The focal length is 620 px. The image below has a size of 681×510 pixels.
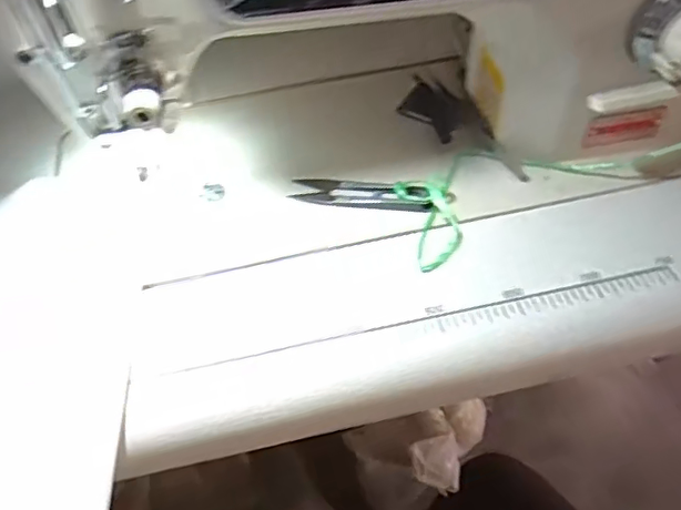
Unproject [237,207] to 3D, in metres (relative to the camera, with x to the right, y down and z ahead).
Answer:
(-0.072, -0.033, 0.435)

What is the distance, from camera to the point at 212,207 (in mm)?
434

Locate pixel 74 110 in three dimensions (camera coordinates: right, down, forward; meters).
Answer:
(-0.152, -0.083, 0.355)

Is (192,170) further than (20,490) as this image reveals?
Yes

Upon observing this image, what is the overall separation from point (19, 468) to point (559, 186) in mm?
368

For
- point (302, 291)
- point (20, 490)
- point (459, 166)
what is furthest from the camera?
point (459, 166)

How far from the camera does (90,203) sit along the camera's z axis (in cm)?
41.9

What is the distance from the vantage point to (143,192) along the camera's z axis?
17.14 inches

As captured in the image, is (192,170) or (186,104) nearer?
(192,170)

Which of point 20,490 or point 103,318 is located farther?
point 103,318

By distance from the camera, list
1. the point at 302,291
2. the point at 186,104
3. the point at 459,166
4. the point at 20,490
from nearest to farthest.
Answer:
the point at 20,490 < the point at 302,291 < the point at 459,166 < the point at 186,104

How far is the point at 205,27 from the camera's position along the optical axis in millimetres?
326

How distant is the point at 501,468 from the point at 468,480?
3.3 centimetres

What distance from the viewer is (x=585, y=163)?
436 millimetres

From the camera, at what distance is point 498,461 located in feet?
1.879

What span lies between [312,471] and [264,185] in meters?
0.599

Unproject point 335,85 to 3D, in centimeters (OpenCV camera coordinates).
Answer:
(-0.4, -13.8, 50.6)

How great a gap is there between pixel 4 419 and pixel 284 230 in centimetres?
19.9

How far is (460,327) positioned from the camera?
36.5 centimetres

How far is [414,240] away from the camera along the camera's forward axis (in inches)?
15.98

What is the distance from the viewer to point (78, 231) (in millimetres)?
403

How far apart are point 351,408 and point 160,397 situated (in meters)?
0.108

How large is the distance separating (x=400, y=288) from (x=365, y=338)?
0.129 feet
